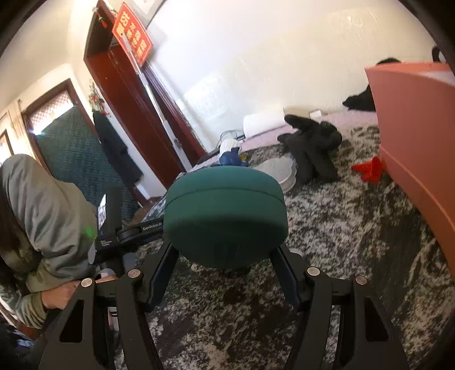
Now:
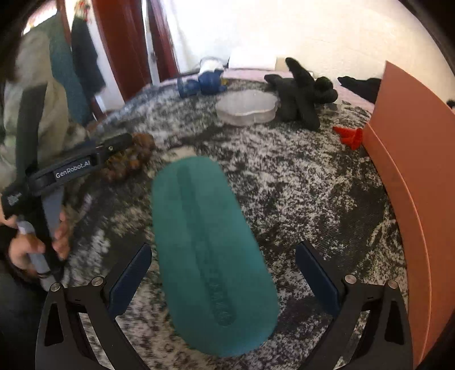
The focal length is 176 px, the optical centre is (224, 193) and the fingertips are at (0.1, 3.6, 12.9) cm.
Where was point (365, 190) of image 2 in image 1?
[396, 225]
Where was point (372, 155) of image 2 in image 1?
[395, 178]
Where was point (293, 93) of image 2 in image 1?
[304, 148]
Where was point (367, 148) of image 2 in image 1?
[389, 172]
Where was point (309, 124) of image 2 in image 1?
[326, 177]
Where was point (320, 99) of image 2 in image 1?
[328, 146]
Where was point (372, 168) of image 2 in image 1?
[400, 193]
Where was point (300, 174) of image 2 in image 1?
[326, 238]
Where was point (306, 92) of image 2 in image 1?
[316, 141]
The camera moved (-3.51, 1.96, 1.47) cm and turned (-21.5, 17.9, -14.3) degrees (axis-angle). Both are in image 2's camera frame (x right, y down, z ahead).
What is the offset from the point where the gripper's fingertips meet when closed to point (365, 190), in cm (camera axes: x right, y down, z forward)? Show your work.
Match in image 1: (396, 225)
Lens distortion: too large to triangulate
Depth ≈ 14.7 cm
Right of the camera ≈ 15.6 cm
Down from the camera ≈ -0.3 cm
From the fingertips = (right, down, depth) - fingertips = (15.6, -0.3, 14.7) - (0.1, 3.6, 12.9) = (15.5, -3.9, 1.8) cm
Between the fingers? no
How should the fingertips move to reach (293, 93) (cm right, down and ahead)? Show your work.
Match in image 1: (304, 148)
Lens distortion: too large to triangulate
Depth ≈ 22.9 cm
Right of the camera ≈ 11.0 cm
Down from the camera ≈ -15.8 cm
From the fingertips = (right, down, depth) - fingertips = (11.0, -15.8, 22.9) - (0.1, 3.6, 12.9) = (10.9, -19.4, 10.0) cm
Between the fingers? no
